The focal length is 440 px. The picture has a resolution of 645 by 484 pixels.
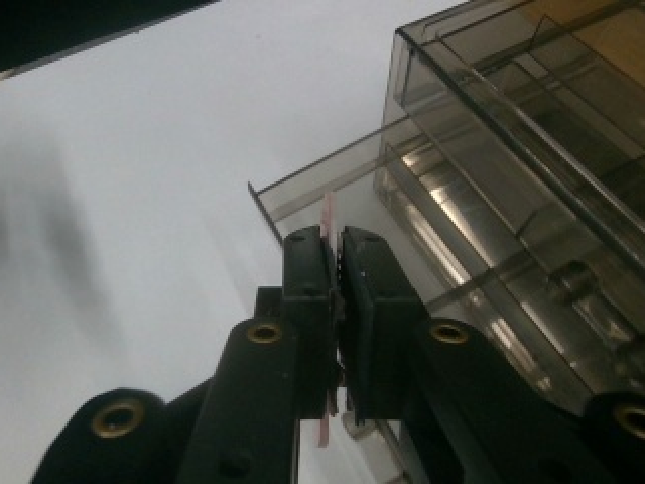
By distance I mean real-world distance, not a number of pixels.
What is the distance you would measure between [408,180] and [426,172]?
1.3 cm

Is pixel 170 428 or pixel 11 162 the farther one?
pixel 11 162

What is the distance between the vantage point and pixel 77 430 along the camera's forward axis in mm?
54

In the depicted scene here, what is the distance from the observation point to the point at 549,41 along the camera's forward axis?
20.1 centimetres

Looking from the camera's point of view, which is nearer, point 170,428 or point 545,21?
point 170,428

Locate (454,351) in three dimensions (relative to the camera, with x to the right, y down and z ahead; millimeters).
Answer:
(20, 17, 68)

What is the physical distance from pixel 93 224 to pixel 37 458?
0.409 ft

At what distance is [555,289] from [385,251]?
72mm

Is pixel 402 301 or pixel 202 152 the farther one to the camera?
pixel 202 152

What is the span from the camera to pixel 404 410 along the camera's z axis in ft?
0.255

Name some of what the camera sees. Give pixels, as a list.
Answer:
- clear organizer box (567, 202)
- thin pink card (327, 216)

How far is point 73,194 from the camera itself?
26.0 centimetres

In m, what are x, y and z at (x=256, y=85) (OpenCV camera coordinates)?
(-0.046, -0.108, 0.301)

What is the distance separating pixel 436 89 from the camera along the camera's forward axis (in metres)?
0.162

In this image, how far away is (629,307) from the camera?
0.126 meters

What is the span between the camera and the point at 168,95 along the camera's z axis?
0.298m

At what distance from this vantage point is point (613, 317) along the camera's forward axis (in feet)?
0.431

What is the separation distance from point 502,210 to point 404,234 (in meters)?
0.084
